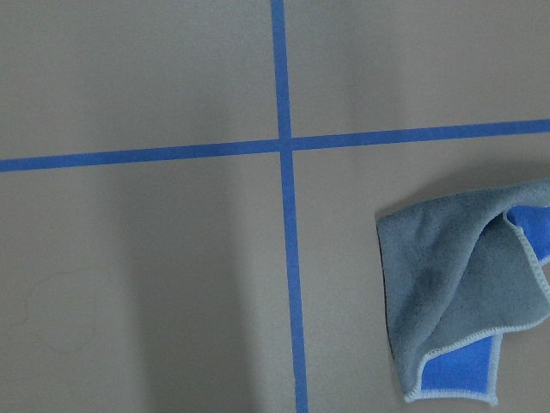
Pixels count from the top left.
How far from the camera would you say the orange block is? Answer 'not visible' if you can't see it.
not visible
